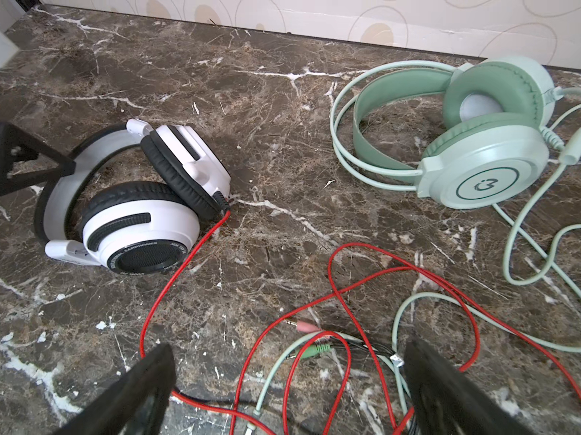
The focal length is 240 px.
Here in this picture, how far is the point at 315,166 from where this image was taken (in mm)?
323

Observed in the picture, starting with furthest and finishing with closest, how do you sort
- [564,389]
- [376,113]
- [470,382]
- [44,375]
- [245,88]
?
[245,88] → [376,113] → [44,375] → [564,389] → [470,382]

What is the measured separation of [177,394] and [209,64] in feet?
1.451

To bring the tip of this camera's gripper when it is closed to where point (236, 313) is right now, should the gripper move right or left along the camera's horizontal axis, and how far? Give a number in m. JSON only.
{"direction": "left", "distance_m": 0.056}

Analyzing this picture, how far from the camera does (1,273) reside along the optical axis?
292 mm

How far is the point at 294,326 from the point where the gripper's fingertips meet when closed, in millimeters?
165

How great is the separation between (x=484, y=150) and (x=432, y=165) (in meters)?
0.041

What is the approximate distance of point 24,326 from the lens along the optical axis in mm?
266

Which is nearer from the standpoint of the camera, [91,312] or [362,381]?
[362,381]

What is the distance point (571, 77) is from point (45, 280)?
75.2 centimetres

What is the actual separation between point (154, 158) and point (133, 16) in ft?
1.482

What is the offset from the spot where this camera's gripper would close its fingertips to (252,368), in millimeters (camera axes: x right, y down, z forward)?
(-36, 88, 144)

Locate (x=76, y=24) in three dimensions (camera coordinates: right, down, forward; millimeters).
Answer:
(-428, -361, 484)

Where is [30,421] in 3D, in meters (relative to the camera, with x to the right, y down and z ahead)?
(-0.246, 0.180, 0.233)

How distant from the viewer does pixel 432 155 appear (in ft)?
0.808

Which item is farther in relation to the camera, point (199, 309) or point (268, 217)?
point (268, 217)

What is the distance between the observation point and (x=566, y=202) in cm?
28.4

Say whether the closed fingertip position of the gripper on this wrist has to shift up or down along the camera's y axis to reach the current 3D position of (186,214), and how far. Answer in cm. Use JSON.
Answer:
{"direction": "up", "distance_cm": 5.2}

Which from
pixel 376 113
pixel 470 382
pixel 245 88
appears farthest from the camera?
pixel 245 88

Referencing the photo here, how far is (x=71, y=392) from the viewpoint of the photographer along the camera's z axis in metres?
0.240

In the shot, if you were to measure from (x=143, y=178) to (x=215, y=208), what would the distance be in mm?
151

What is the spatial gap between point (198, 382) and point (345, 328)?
0.151m

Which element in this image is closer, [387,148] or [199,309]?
[199,309]

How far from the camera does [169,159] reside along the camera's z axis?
0.751 feet

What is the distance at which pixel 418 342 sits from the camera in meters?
0.089

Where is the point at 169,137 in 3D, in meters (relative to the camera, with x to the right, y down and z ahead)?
(-0.116, -0.073, 0.234)

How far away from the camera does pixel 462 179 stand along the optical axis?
0.234m
